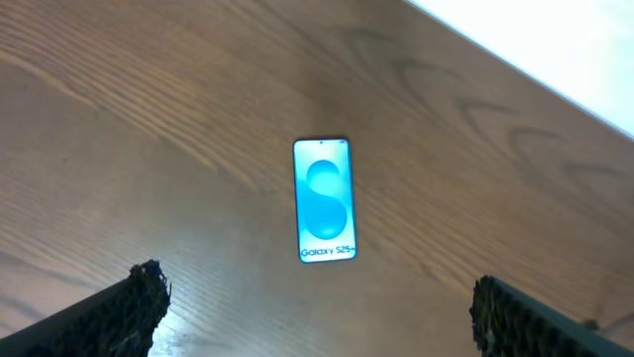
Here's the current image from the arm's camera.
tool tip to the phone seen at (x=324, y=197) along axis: 29 cm.
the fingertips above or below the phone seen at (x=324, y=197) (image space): Below.
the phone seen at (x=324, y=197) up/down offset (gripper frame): Down 13 cm.
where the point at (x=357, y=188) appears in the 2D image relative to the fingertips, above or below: Above.
